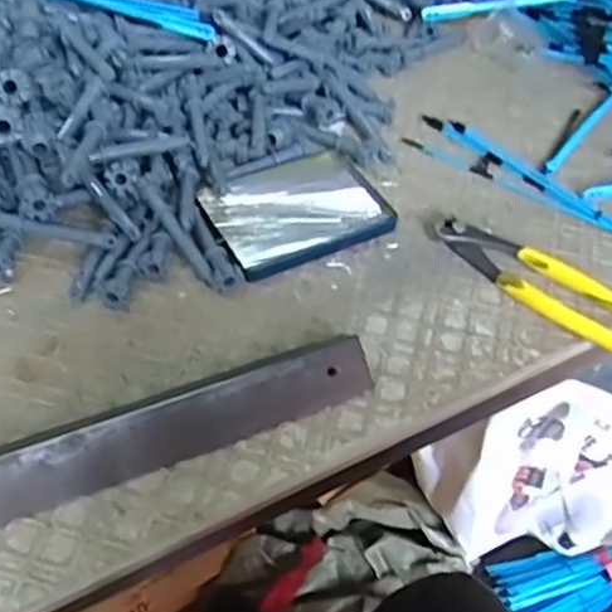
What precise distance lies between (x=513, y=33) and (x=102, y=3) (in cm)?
37.8

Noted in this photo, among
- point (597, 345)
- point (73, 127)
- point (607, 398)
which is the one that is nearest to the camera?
point (597, 345)

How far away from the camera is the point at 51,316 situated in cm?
46.2

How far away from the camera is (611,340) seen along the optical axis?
462 millimetres

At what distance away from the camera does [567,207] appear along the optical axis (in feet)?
1.842

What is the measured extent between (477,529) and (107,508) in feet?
2.093

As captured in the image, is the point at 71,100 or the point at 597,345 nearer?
the point at 597,345

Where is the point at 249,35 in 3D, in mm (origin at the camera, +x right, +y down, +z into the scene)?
(-48, -226, 614)

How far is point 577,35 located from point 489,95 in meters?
0.130

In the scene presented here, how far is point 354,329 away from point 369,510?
57.8cm

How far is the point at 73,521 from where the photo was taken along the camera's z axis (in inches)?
14.68

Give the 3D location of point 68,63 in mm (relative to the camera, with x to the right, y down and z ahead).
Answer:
(-182, -184, 550)

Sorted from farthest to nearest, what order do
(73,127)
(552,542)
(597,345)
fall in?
(552,542), (73,127), (597,345)

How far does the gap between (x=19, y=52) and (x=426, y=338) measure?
37.4 cm

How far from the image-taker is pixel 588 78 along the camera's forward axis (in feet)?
2.205

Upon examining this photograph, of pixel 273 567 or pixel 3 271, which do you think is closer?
pixel 3 271

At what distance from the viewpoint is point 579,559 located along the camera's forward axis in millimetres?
932

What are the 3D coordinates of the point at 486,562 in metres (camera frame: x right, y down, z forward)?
(0.251, 0.358, 0.980)

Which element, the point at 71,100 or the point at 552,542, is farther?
the point at 552,542

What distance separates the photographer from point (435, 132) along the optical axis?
24.19 inches

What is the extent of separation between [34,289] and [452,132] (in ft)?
1.177

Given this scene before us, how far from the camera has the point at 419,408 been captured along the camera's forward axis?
1.425 feet

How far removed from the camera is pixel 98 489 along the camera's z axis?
1.274 ft
